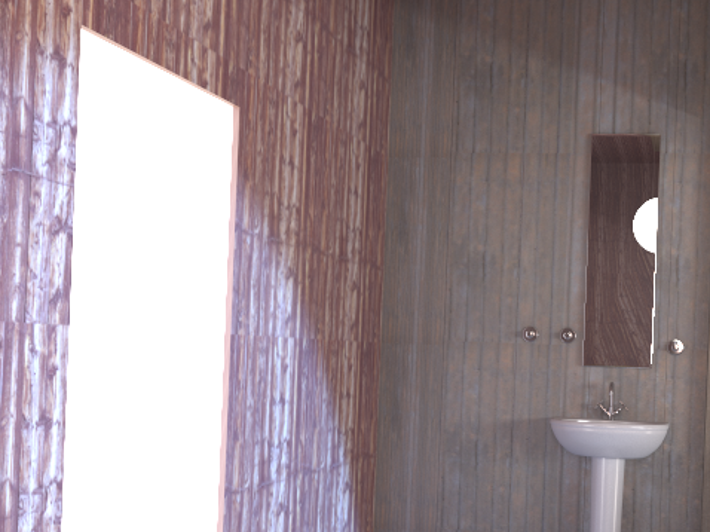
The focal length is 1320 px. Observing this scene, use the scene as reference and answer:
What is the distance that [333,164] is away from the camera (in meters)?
6.18

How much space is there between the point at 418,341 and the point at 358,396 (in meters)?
0.54

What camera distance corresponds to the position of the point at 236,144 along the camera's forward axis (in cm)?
500

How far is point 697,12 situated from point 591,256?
134 centimetres

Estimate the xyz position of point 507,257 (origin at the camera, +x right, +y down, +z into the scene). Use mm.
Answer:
(803, -41, 6942)

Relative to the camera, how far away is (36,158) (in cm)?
357

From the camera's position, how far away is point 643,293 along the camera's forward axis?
672cm

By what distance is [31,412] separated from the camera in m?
3.55

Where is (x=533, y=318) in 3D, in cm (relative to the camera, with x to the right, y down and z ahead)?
(94, 28, 688)

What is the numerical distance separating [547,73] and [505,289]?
45.1 inches

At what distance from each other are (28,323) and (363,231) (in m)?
3.31

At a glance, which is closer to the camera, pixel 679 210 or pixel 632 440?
pixel 632 440

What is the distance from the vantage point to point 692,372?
6.66 metres

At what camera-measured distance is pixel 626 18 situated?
22.5 feet

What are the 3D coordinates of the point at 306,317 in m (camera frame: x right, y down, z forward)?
(-0.21, 0.23, 5.84)

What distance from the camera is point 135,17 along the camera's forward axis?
13.6 feet

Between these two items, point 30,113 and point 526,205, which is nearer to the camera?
point 30,113

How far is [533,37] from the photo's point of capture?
6.99 metres

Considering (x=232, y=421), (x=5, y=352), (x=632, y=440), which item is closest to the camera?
(x=5, y=352)

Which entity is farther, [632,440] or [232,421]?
[632,440]

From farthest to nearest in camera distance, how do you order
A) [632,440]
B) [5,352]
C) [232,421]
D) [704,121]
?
[704,121] > [632,440] > [232,421] > [5,352]

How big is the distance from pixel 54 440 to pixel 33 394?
0.18m

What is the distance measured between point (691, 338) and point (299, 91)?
2452 millimetres
